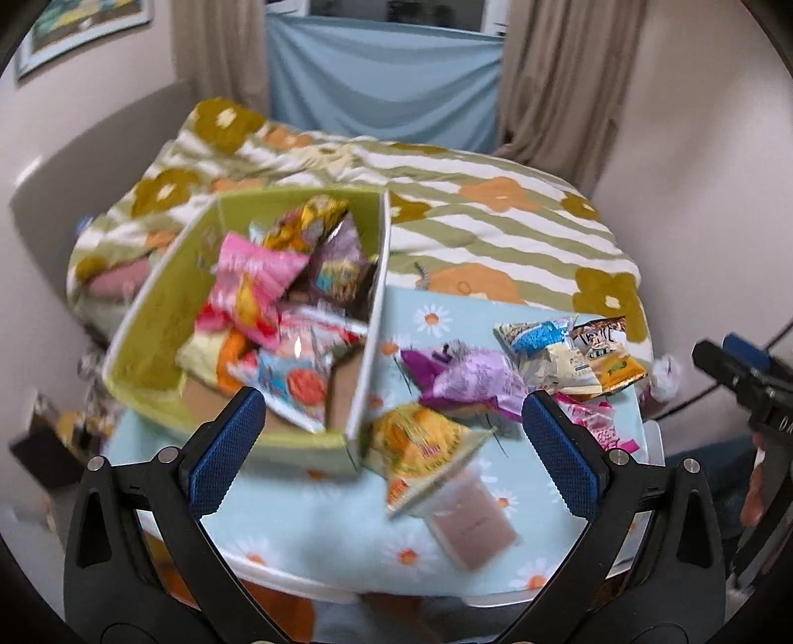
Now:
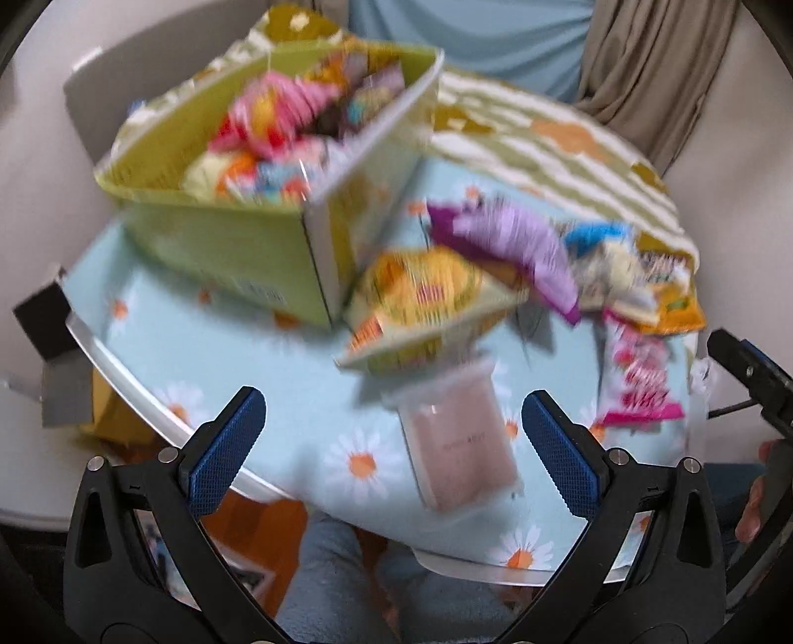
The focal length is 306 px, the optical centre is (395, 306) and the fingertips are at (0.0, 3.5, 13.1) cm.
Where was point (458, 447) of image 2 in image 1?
[472, 530]
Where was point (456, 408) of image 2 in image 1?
[462, 506]
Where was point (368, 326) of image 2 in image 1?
[398, 486]
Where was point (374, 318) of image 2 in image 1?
[400, 479]
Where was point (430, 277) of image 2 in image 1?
[427, 438]
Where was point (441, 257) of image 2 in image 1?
[429, 413]
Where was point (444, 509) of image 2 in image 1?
[473, 568]
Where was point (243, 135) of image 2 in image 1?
[229, 320]
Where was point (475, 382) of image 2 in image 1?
[471, 484]
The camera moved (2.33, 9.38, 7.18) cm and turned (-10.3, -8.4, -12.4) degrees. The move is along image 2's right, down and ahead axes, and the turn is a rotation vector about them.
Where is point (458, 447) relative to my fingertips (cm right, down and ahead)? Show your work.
Match in image 1: (472, 530)
Lens distortion: too large to triangulate
Depth by eye ≈ 20.1 cm
Right of the camera ≈ 4.6 cm
Down from the camera ≈ 10.2 cm
Offset = (right, down, depth) − fingertips = (4.6, 10.2, 20.1) − (0.0, 3.5, 13.1) = (4.6, 6.7, 7.0) cm
Between the fingers? no
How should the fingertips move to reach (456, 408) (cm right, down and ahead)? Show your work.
Match in image 1: (462, 506)
Lens distortion: too large to triangulate
Depth by eye ≈ 21.5 cm
Right of the camera ≈ 4.5 cm
Down from the camera ≈ 7.6 cm
Offset = (right, down, depth) − fingertips = (4.5, 7.6, 21.5) − (0.0, 3.5, 13.1) = (4.5, 4.1, 8.4) cm
Between the fingers? no
